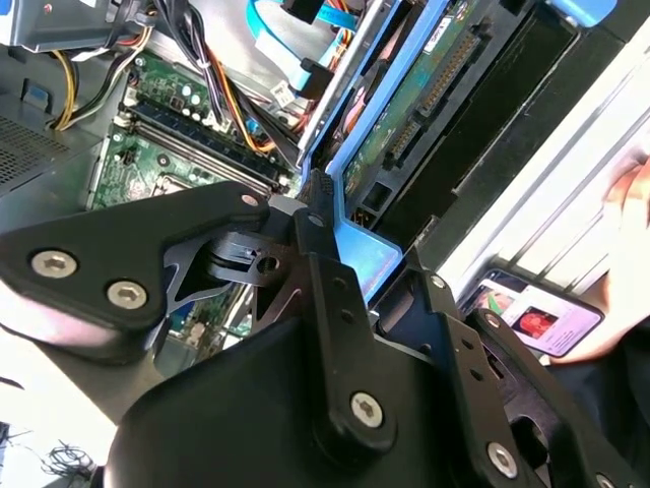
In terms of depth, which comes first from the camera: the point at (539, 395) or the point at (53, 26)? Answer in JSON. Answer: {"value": "point at (539, 395)"}
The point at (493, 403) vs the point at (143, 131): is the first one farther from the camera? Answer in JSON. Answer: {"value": false}
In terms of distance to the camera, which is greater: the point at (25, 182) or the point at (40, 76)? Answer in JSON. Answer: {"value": "point at (40, 76)"}
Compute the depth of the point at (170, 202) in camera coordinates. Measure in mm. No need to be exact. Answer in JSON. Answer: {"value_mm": 93}
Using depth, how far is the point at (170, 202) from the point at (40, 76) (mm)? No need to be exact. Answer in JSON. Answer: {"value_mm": 357}
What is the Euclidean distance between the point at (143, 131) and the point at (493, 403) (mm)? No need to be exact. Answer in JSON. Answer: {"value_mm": 358}
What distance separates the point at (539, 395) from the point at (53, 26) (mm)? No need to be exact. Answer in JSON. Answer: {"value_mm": 277}
